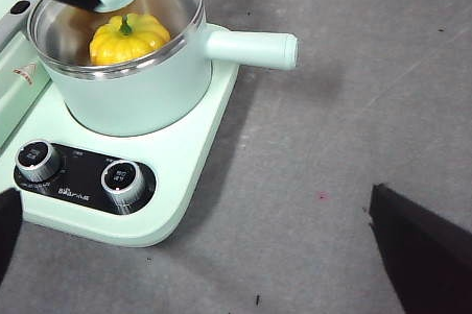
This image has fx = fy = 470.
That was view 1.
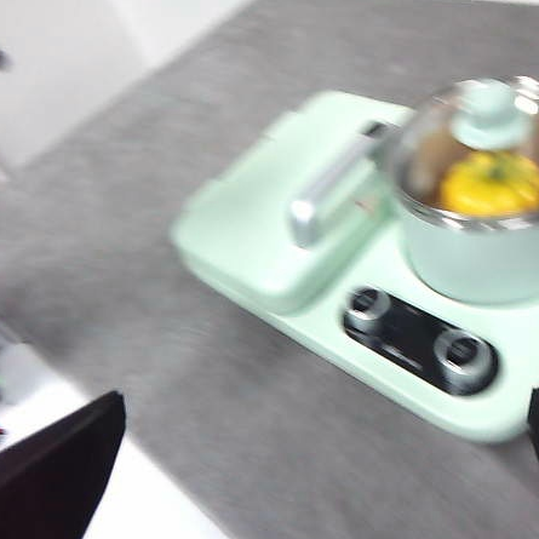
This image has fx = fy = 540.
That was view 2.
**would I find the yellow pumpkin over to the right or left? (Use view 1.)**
left

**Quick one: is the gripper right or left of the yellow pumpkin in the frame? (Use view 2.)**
left

